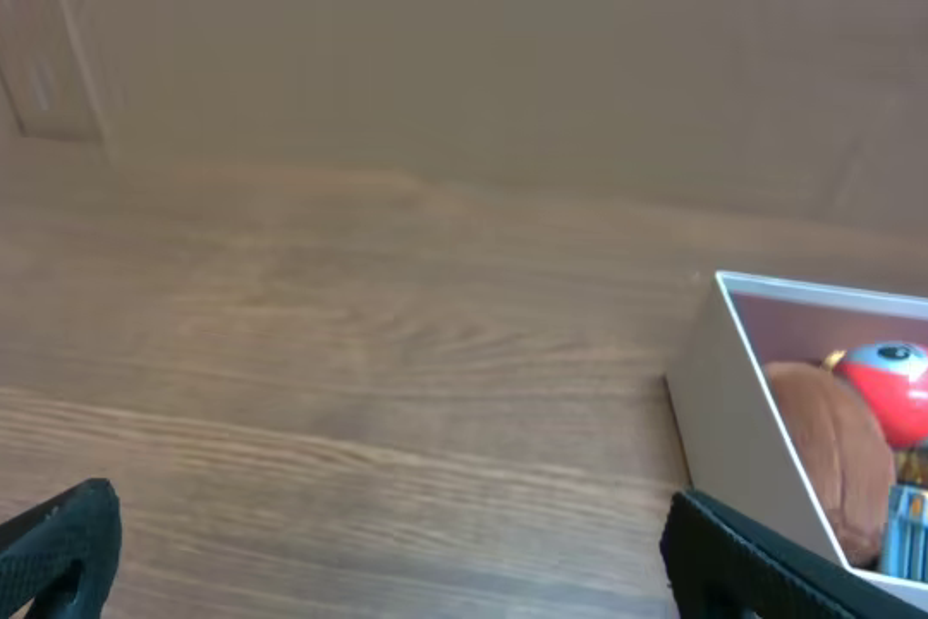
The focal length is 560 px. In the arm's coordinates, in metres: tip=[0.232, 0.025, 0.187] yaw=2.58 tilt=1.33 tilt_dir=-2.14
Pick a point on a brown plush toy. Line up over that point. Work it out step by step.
Brown plush toy: pixel (842, 447)
Going straight down, the gripper lands: below the image
Error right in the image ≈ 0.213 m
Error up in the image ≈ 0.105 m
Image right, in the arm's axes = (cos(yaw), sin(yaw)) = (cos(2.58), sin(2.58)) = (-0.846, 0.533)
Image up, in the arm's axes = (-sin(yaw), cos(yaw)) = (-0.533, -0.846)
Move = error right × image right + error up × image up = 0.213 × (-0.846, 0.533) + 0.105 × (-0.533, -0.846) = (-0.236, 0.025) m
Goal = tip + move = (0.232, 0.025) + (-0.236, 0.025) = (-0.004, 0.050) m
Length of the move = √((-0.236)² + 0.025²) = 0.237 m
Lined up before the move (within 0.02 m)? 0.237 ≥ 0.02, so no
